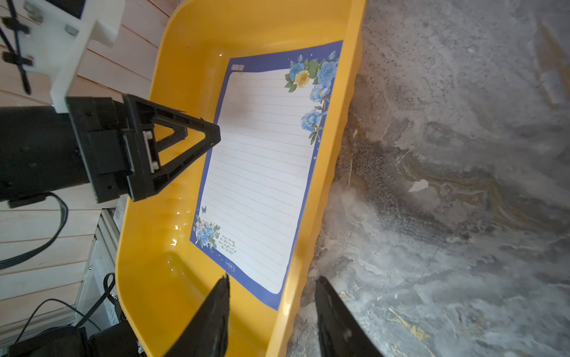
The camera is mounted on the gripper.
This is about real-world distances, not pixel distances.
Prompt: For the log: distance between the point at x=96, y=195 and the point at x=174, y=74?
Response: 18.5 cm

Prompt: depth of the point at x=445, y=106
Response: 14.4 cm

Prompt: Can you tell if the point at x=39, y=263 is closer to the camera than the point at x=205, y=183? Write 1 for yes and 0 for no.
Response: 0

